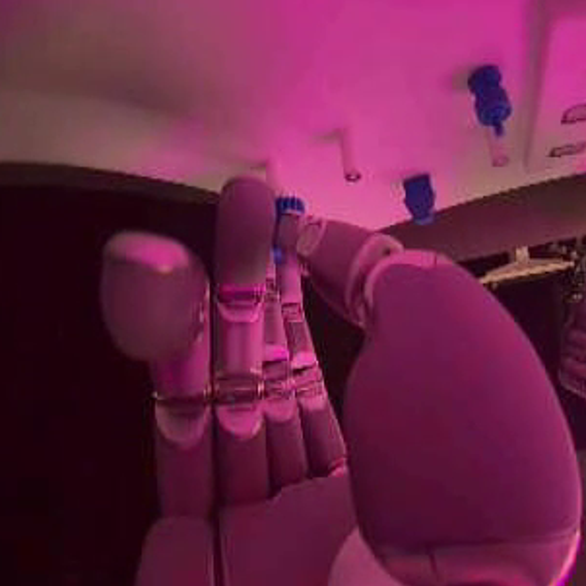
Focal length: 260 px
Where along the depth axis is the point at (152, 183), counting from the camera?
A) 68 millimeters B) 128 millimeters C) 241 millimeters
B
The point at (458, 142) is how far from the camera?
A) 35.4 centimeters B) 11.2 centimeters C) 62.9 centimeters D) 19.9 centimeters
B
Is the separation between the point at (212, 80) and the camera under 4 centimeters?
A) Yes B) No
B
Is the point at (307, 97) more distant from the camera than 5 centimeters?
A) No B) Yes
B
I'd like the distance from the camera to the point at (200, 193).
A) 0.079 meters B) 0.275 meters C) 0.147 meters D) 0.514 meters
C
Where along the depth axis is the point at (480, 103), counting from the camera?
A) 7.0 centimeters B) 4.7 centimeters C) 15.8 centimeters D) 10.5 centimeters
A
